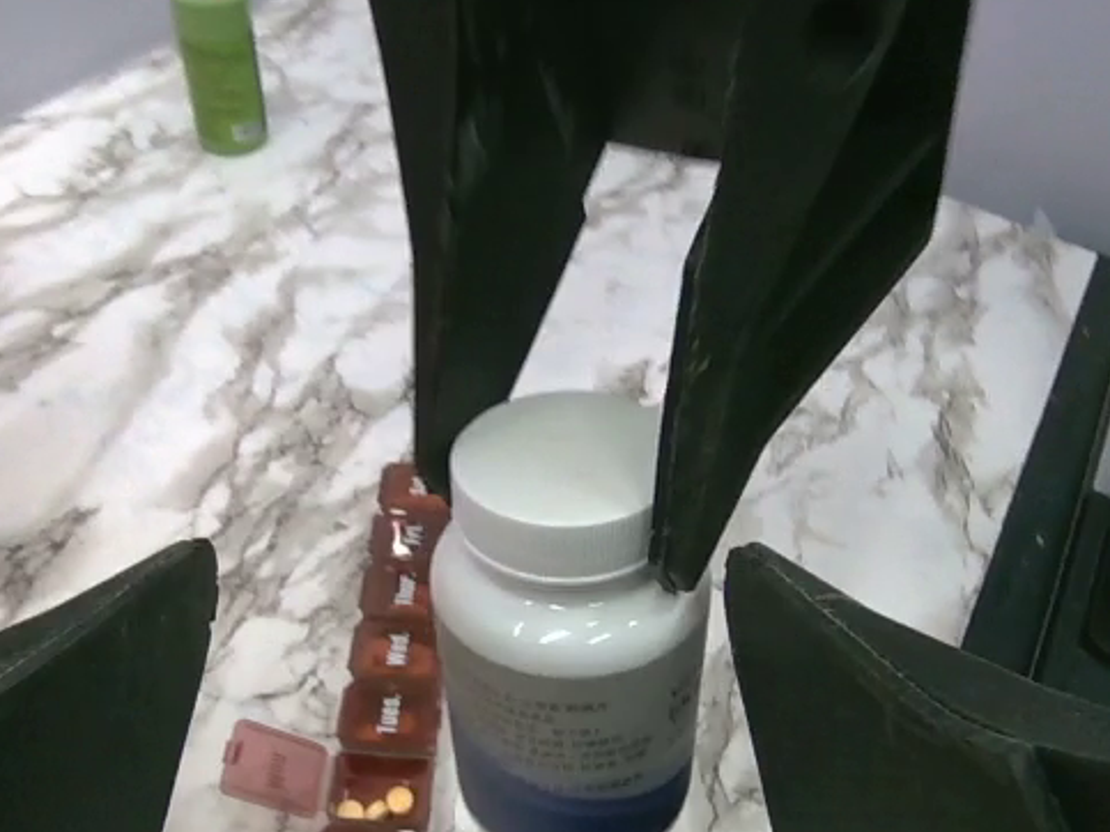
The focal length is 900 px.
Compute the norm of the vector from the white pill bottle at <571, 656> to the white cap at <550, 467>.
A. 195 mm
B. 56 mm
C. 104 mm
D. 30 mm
D. 30 mm
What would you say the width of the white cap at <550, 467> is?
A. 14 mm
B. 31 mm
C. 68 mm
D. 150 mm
B. 31 mm
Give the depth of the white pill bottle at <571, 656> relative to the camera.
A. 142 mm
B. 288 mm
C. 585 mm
A. 142 mm
